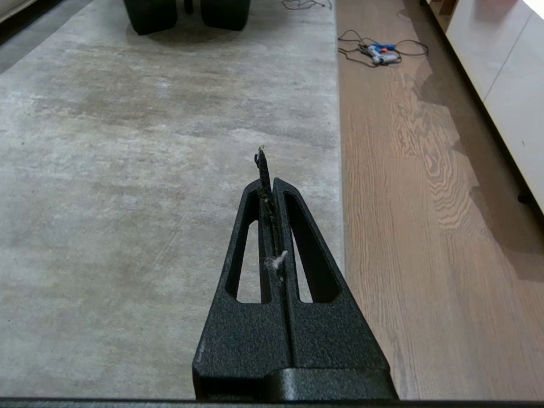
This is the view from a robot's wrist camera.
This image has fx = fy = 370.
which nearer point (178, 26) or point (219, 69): point (219, 69)
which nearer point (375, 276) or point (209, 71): point (375, 276)
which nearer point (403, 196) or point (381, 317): point (381, 317)
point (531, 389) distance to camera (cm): 77.5
